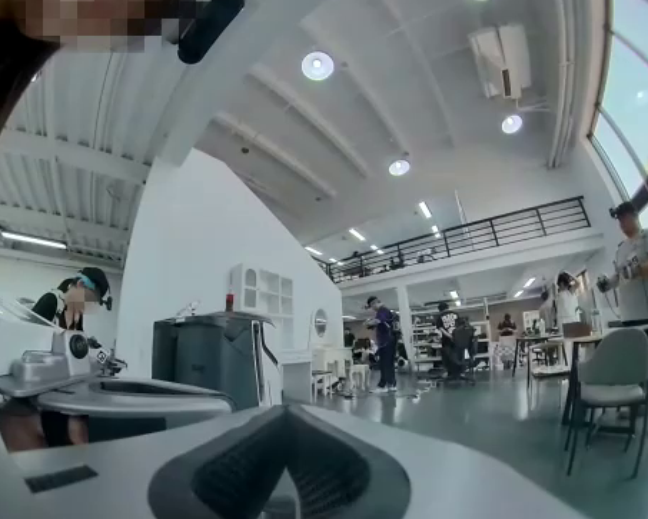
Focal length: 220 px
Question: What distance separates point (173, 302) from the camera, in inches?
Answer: 67.1in

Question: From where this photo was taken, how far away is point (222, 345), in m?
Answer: 1.055m

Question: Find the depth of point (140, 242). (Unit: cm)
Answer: 109.4cm

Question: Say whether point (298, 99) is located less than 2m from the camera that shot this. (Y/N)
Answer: N

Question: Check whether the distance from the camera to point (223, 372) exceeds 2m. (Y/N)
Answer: N

